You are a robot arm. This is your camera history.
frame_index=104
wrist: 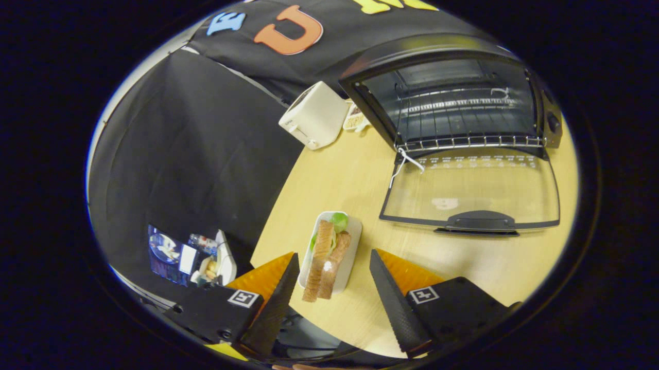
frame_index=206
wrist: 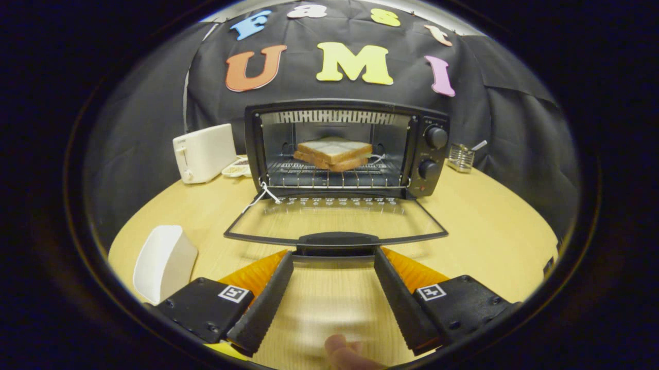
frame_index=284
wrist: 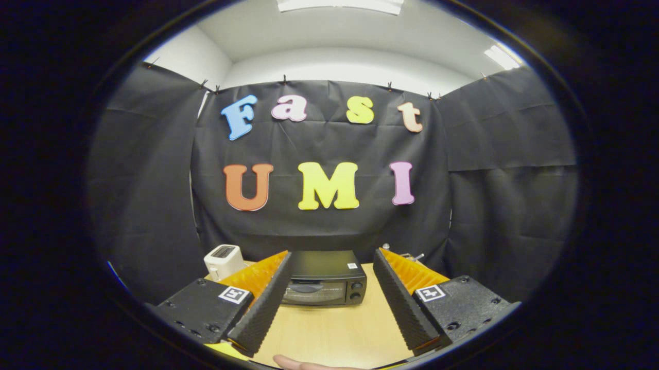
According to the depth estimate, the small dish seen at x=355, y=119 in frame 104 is 17.3 in from the camera.
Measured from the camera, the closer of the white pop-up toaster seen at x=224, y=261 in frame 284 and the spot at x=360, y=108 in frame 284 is the white pop-up toaster seen at x=224, y=261 in frame 284.
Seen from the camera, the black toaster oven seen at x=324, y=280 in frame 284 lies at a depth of 17.1 in.
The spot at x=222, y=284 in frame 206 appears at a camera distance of 2.5 in.
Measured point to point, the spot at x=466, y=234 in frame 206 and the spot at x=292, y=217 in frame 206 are 11.2 in apart.
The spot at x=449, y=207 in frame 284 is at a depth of 39.1 in.
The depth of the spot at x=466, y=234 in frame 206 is 7.5 in.
